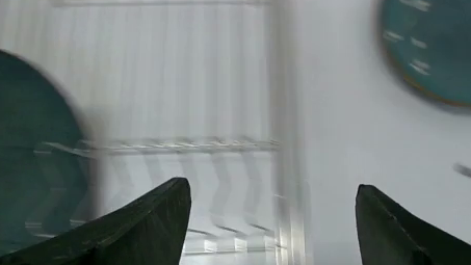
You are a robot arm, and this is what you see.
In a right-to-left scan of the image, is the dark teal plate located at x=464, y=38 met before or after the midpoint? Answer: before
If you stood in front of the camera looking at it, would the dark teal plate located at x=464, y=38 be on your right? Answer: no
